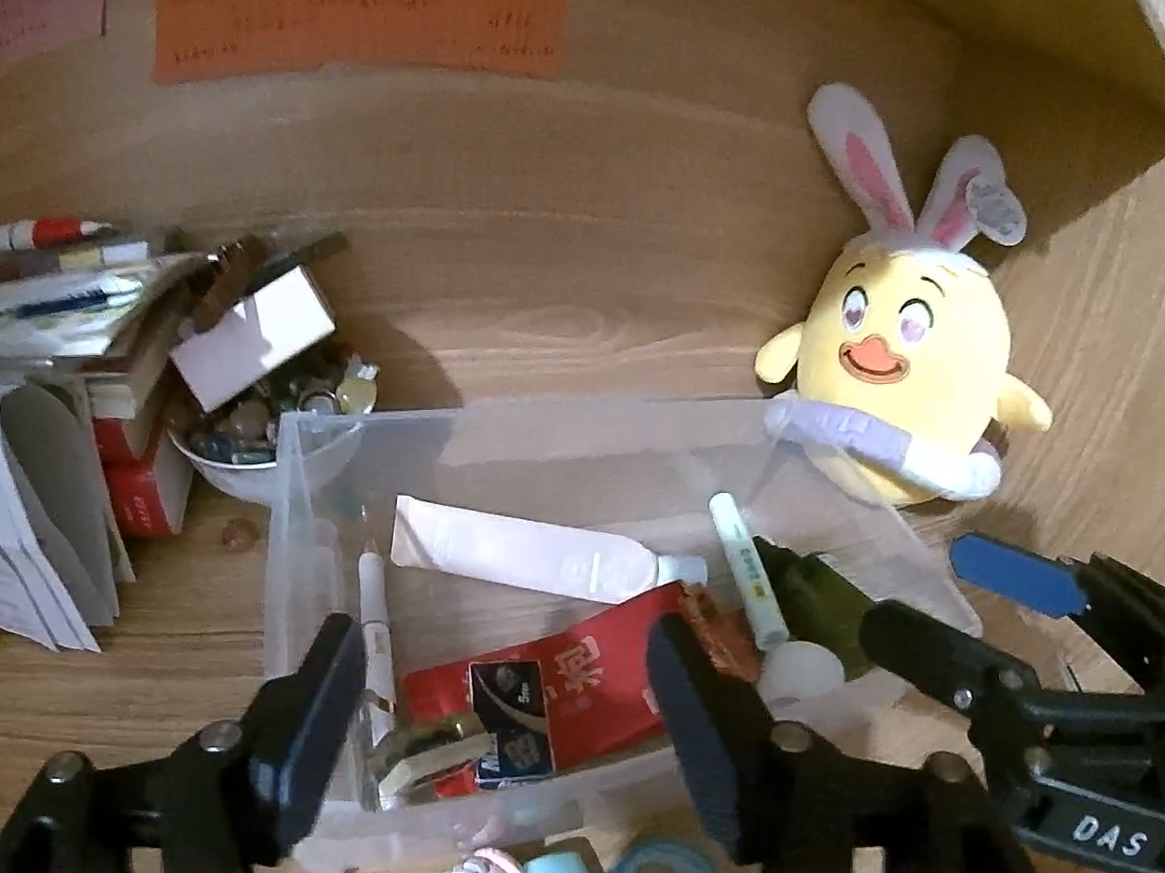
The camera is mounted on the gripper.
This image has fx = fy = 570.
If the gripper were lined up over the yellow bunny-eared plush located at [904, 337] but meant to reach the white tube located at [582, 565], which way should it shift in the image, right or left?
left

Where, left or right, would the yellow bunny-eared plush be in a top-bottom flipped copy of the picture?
right

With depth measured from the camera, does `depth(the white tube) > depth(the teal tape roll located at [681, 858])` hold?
yes

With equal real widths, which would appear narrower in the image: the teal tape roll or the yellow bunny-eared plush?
the yellow bunny-eared plush

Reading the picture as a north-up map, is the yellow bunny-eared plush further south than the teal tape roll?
no

